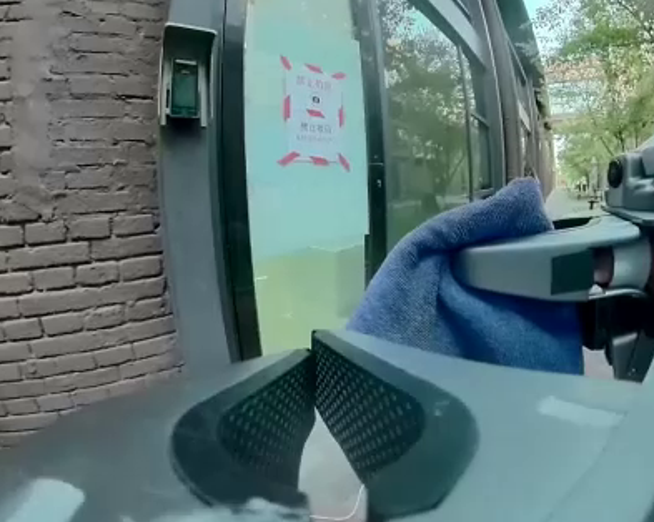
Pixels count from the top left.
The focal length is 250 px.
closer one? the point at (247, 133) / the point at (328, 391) point at (328, 391)
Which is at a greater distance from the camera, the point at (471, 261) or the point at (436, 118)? point at (436, 118)
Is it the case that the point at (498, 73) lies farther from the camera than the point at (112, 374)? Yes.
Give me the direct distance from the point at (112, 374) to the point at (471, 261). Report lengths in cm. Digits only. 94.6
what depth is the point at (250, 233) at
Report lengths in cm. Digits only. 89.3
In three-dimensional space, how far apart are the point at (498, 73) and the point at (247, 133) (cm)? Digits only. 366.5
